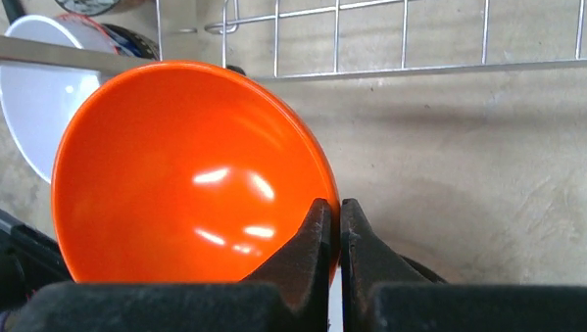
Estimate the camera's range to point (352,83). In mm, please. 274
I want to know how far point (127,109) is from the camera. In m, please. 0.167
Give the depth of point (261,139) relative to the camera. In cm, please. 17.3
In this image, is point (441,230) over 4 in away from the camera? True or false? True
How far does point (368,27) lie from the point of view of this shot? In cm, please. 26.3
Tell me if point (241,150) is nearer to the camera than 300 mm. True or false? True
